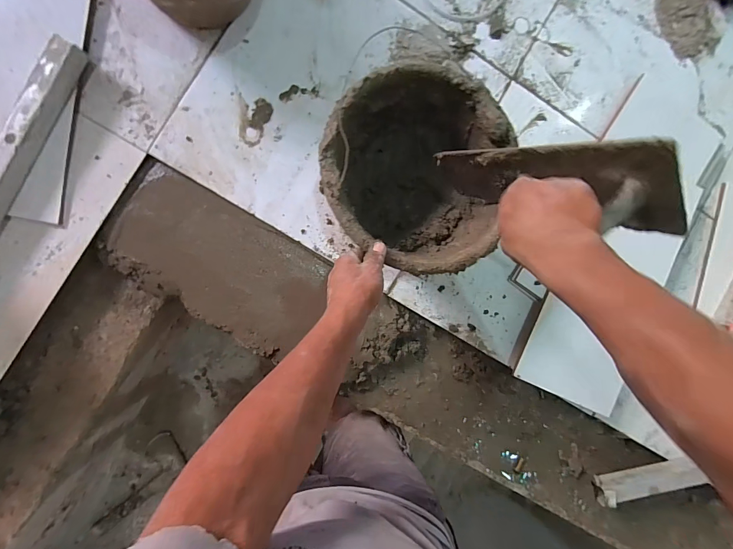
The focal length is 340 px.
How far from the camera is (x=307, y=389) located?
29.9 centimetres

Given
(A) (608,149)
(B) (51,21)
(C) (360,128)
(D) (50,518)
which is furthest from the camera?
(D) (50,518)

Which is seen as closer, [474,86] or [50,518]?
[474,86]

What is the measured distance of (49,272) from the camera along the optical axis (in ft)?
1.94

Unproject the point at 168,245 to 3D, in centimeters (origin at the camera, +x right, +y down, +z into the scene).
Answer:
(-36.5, -5.2, 63.0)

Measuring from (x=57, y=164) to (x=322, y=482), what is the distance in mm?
675

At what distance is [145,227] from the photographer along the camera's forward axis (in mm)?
622

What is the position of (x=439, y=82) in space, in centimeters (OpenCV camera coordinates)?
(10.6, -27.9, 49.7)

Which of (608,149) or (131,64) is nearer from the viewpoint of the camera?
(608,149)

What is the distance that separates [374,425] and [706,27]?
3.669 ft

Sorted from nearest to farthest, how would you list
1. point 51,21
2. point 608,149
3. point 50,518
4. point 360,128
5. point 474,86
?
point 608,149 < point 474,86 < point 360,128 < point 51,21 < point 50,518

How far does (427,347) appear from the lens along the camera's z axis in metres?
0.72

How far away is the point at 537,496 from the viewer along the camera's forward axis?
0.75 m

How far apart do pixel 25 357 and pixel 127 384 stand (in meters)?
0.17

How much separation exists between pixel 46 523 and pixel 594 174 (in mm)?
1181

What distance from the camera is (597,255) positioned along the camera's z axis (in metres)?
0.28

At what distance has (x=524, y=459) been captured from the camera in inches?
29.54

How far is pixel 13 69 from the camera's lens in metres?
0.56

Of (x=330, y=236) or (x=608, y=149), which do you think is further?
(x=330, y=236)

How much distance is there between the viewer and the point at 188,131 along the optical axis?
2.023 ft

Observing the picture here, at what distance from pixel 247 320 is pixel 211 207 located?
220 mm

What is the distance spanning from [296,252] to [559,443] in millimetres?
714

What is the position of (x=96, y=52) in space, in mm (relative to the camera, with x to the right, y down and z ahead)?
(-468, -385, 593)
